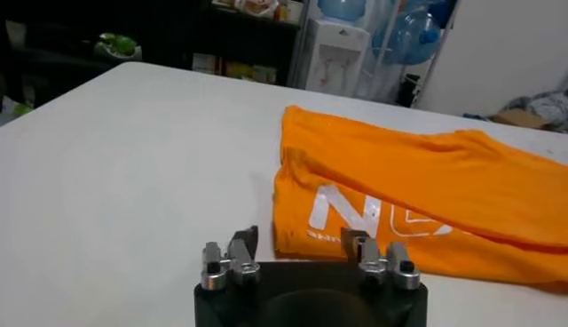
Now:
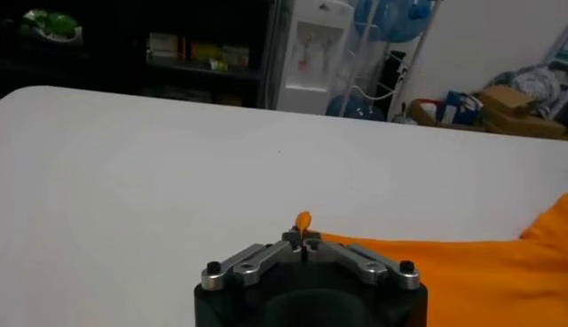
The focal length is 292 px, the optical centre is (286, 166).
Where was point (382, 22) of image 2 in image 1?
[396, 47]
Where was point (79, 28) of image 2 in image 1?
[138, 47]
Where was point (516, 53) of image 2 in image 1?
[531, 80]
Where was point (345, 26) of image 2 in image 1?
[362, 49]
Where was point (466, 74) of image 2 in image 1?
[481, 98]
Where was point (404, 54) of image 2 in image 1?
[418, 77]
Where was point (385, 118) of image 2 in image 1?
hidden
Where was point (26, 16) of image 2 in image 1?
[100, 36]
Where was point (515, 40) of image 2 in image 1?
[528, 67]
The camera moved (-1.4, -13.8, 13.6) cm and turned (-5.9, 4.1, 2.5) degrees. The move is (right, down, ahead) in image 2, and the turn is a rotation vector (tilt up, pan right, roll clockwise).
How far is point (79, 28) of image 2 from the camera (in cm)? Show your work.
Match in image 1: (138, 47)
Lens distortion: small
Without the rotation = (138, 47) rotated by (5.9, -4.1, -2.5) degrees = (96, 12)
Disparity in x = 96 - 79 = 17 px
Pixels from centre = 96 - 286 = -190 px
Depth = (focal length * move right - pixels from centre * move ahead) / disparity = (292 * (-1.4) - (-190) * 13.6) / 17 = (-408.8 - (-2584)) / 17 = 2175.2 / 17 = 128.0 cm
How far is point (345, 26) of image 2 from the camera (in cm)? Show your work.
Match in image 1: (362, 49)
Lens distortion: small
Without the rotation = (362, 49) rotated by (5.9, -4.1, -2.5) degrees = (337, 12)
Disparity in y = 12 - 26 = -14 px
Pixels from centre = 12 - 166 = -154 px
Depth = (focal length * move down - pixels from centre * move ahead) / disparity = (292 * (-13.8) - (-154) * 13.6) / (-14) = (-4029.6 - (-2094.4)) / (-14) = -1935.2 / (-14) = 138.2 cm
